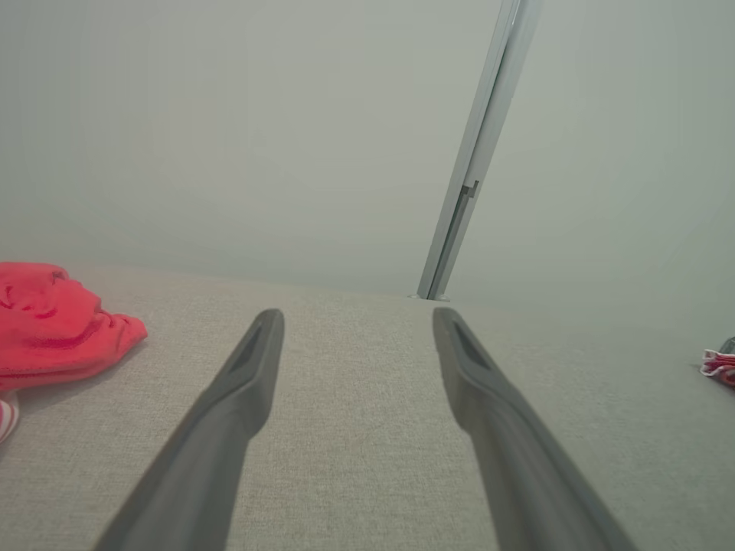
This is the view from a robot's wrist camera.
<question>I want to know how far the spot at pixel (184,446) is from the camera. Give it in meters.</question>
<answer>0.065 m</answer>
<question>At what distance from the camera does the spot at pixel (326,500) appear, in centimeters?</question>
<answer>21.6 cm</answer>
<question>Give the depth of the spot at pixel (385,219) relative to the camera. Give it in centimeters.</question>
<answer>74.2 cm</answer>
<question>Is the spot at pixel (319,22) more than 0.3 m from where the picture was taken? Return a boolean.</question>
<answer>True</answer>
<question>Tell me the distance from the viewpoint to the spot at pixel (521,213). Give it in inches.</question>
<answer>31.8 in</answer>
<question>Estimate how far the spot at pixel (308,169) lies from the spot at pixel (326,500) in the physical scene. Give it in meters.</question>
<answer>0.557 m</answer>
